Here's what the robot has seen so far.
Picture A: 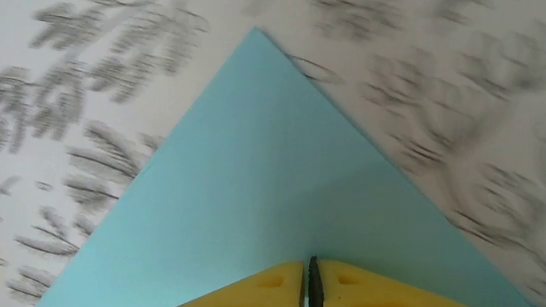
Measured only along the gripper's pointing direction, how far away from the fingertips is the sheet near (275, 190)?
Still 0.008 meters.

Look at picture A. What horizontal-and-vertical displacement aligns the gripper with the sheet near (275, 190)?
0.009 meters to the left and 0.020 meters up.

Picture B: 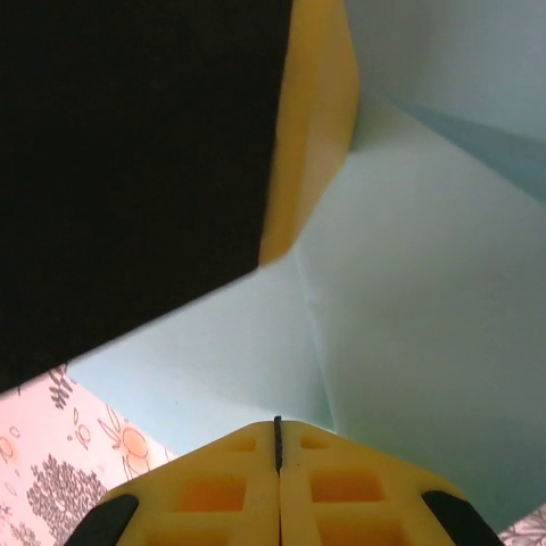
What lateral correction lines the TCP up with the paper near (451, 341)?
Just about 0.030 meters to the right.

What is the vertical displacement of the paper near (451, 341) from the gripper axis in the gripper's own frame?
That's 0.029 meters up, gripper frame.

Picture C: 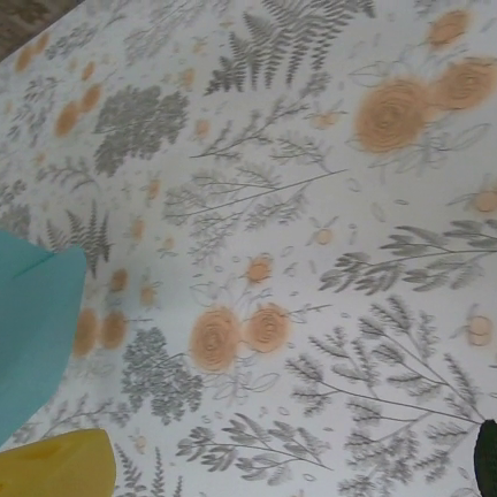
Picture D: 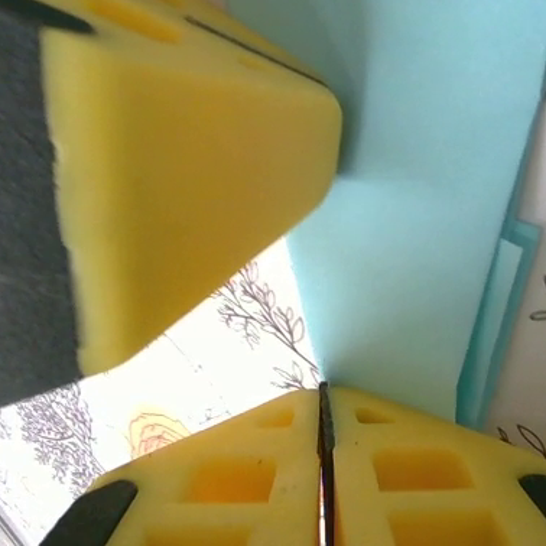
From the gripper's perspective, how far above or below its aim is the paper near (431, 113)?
Estimate: 0.052 meters up.

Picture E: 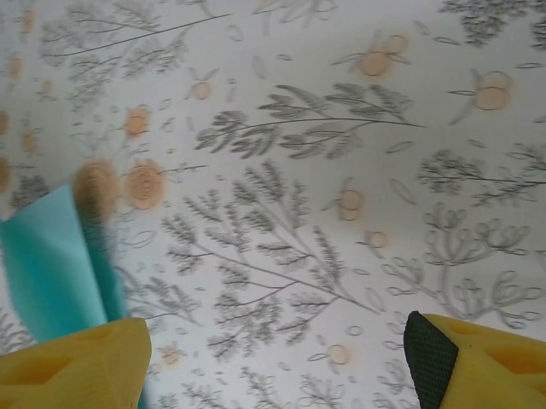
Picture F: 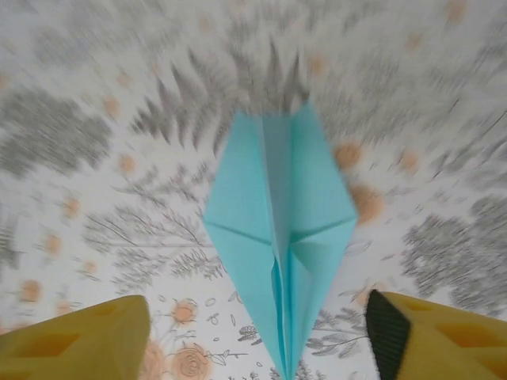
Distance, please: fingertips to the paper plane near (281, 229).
Roughly 0.129 meters.

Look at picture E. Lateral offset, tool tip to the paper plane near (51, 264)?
It's 0.138 meters to the left.

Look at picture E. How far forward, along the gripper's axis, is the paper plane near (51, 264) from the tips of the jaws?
Approx. 0.099 meters.

